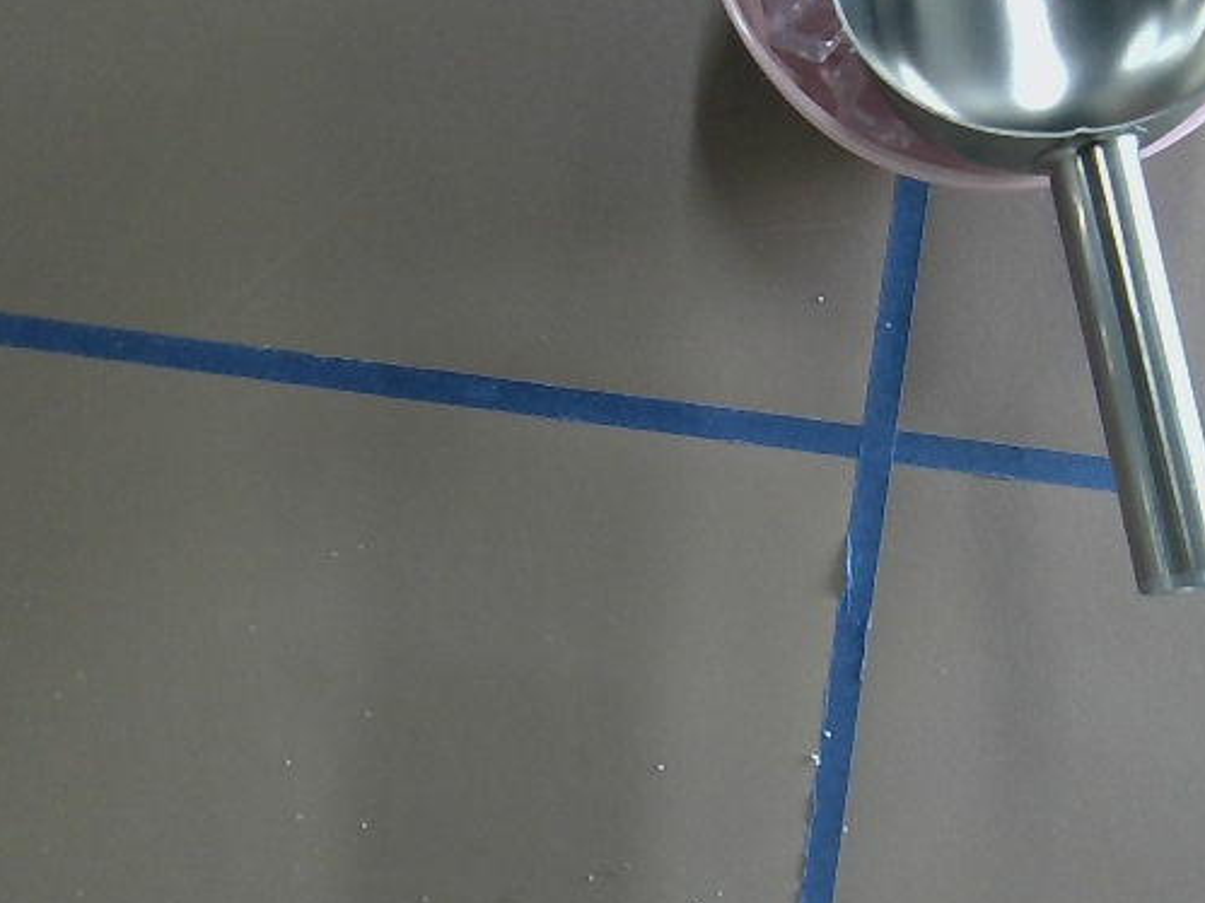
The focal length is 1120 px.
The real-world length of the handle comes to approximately nine centimetres.
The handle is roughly two centimetres across.
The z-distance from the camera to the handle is twenty-two centimetres.
